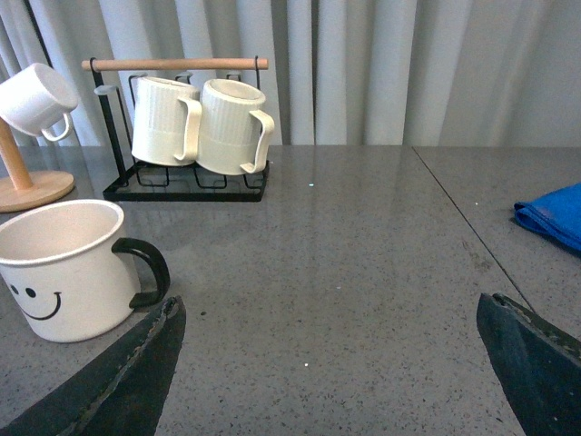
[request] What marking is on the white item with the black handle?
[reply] a smiley face
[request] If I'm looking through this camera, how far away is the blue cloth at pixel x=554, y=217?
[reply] 40.5 cm
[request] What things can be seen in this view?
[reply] mugs, a black rack with a wooden bar, a wooden stand, a blue cloth, a speckled tabletop, a pale curtain and gripper fingers
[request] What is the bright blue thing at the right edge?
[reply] a cloth
